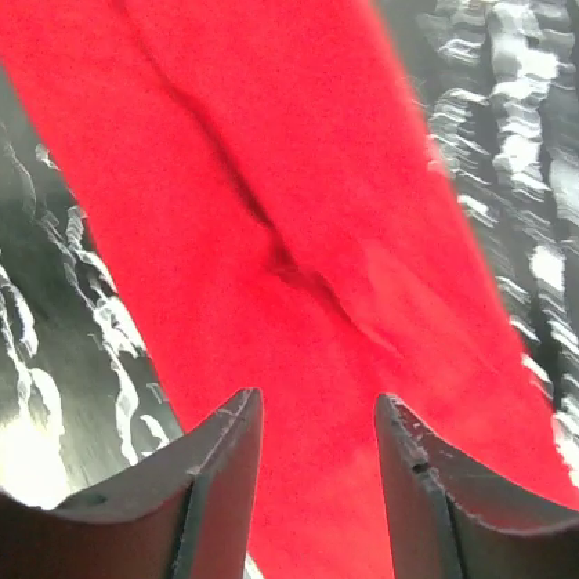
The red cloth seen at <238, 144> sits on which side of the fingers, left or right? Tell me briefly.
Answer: Should be left.
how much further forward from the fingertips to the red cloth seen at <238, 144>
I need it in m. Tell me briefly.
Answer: 0.239 meters more.
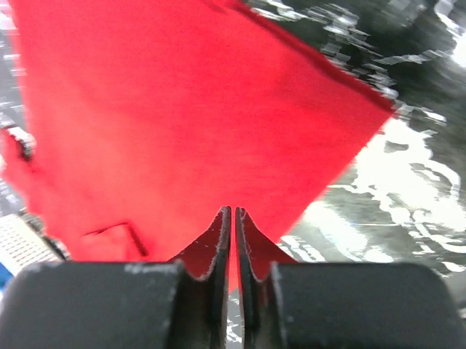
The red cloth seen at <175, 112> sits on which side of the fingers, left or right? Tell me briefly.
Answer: Should be left.
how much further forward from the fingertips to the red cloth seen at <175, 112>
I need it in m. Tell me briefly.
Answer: 0.132 meters more.
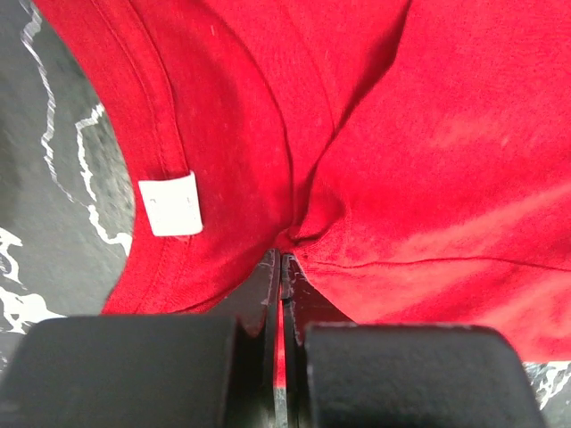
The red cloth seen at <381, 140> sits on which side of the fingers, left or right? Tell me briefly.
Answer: Should be right.
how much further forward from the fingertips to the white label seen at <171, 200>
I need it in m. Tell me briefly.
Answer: 0.013 meters more.
